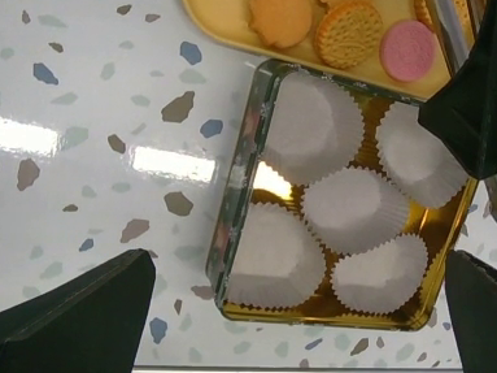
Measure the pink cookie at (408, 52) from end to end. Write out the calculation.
True size ≈ 4.3 cm
Endpoints: (408, 21), (408, 81)
Apparent size = 81 - 21 = 60 px
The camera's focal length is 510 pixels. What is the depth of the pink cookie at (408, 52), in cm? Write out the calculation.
Depth = focal length · true size / apparent size = 510 · 4.3 / 60 = 36.5 cm
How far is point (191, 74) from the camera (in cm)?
32.8
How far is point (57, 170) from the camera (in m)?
0.32
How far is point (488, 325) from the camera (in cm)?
11.0
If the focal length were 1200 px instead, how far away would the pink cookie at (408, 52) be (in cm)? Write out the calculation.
Depth = focal length · true size / apparent size = 1200 · 4.3 / 60 = 86.0 cm
